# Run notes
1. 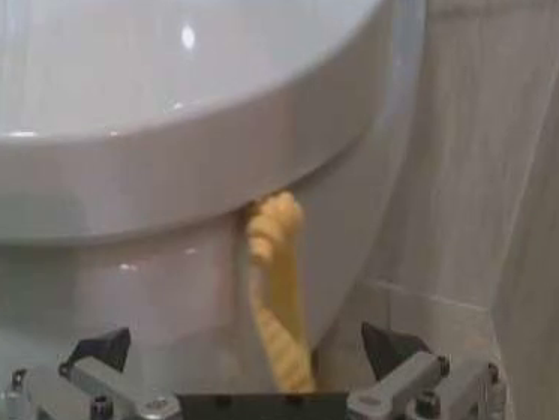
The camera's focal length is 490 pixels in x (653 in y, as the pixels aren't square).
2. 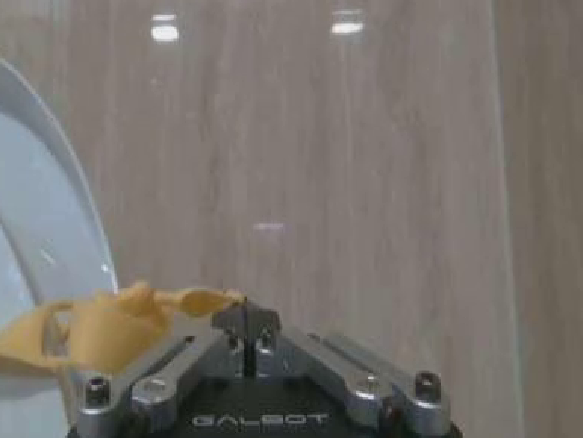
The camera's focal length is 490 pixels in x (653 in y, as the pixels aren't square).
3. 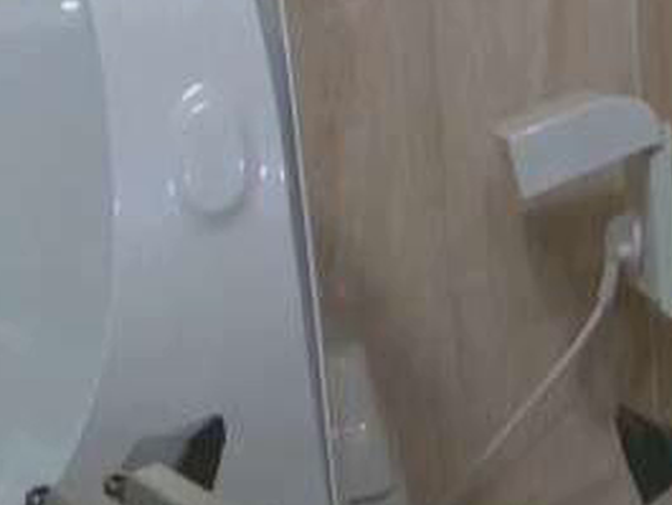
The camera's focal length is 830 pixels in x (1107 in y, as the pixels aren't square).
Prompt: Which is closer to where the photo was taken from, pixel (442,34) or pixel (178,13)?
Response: pixel (178,13)

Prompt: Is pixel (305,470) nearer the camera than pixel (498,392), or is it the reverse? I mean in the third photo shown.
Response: pixel (305,470)

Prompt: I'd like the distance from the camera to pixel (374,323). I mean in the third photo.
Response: 0.723m

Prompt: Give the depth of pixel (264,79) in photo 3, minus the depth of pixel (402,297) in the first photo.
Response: -0.570m

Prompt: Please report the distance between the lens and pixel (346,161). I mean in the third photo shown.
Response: 0.718m

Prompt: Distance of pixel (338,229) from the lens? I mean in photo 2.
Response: 0.597m

